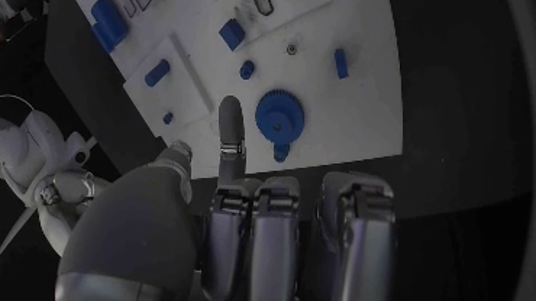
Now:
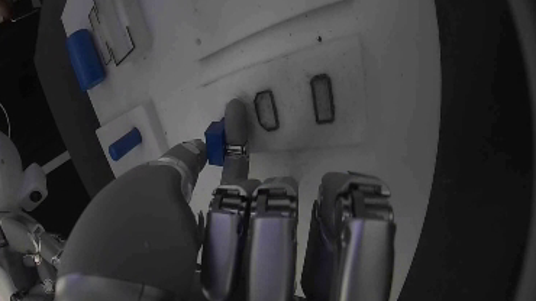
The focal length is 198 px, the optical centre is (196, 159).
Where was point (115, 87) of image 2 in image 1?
[138, 37]
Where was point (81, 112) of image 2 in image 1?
[104, 79]
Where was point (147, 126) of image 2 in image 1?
[173, 53]
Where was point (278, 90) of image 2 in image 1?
out of view
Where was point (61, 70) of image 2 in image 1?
[78, 50]
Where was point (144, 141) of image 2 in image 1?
[171, 67]
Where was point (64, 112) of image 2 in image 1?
[84, 90]
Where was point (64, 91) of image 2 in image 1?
[83, 70]
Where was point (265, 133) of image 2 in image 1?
[265, 18]
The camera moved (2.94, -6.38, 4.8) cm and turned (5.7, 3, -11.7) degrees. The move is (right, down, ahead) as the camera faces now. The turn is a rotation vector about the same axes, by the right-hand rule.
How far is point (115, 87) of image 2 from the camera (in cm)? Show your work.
Match in image 1: (138, 37)
Lens distortion: too large to triangulate
Depth ≈ 22.6 cm
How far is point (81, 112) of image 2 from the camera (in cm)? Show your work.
Match in image 1: (104, 79)
Lens distortion: too large to triangulate
Depth ≈ 33.0 cm
